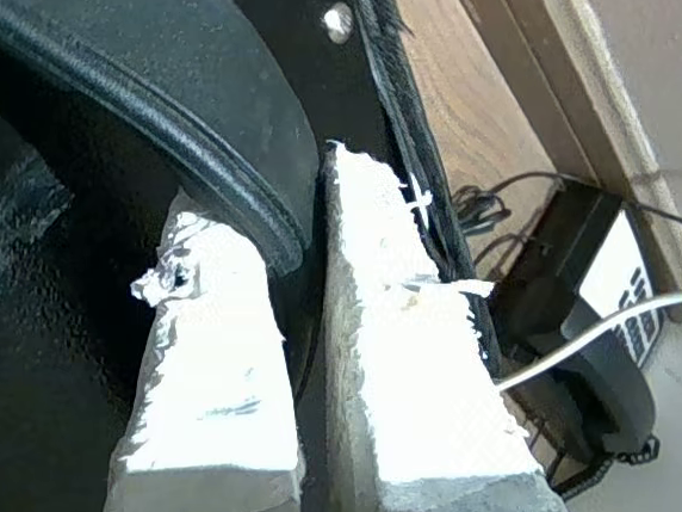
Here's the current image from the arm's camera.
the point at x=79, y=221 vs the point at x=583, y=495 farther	point at x=583, y=495
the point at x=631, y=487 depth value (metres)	0.744
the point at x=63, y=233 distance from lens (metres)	0.136
